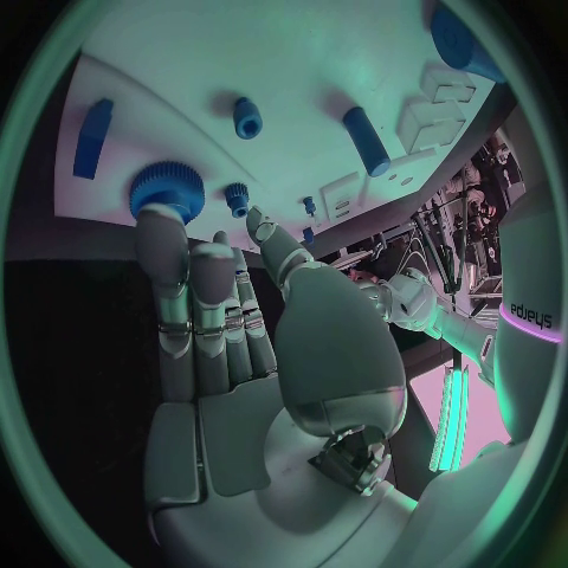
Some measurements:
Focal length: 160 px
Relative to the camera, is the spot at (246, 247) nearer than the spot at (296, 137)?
no

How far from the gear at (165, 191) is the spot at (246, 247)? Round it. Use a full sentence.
The distance from the spot at (246, 247) to the gear at (165, 191) is 22 centimeters.

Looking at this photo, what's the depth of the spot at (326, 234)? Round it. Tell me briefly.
The spot at (326, 234) sits 42 centimeters from the camera.

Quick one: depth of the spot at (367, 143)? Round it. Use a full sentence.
The distance from the camera to the spot at (367, 143) comes out to 9 centimeters.

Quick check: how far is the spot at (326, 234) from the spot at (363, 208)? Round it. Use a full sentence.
A straight line from the spot at (326, 234) to the spot at (363, 208) would be 14 centimeters long.

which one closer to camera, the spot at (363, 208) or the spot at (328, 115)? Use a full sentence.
When the spot at (363, 208) and the spot at (328, 115) are compared by distance to the camera, the closer is the spot at (328, 115).

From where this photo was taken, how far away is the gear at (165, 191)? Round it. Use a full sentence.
In camera coordinates, the gear at (165, 191) has a depth of 9 centimeters.

